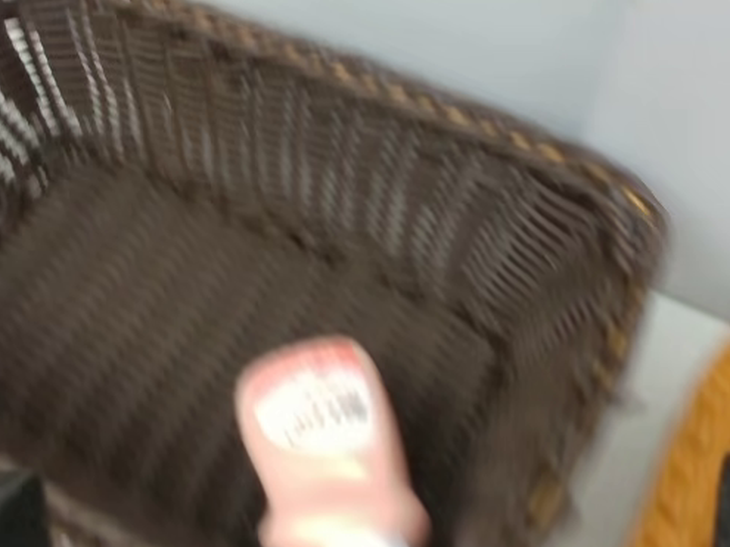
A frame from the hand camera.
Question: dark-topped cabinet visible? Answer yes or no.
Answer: No.

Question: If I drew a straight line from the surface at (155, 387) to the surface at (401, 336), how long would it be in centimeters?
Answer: About 10.9 centimeters.

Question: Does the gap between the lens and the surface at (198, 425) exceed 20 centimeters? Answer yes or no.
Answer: Yes.

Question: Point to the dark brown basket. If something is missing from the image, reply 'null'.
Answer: (177, 158)

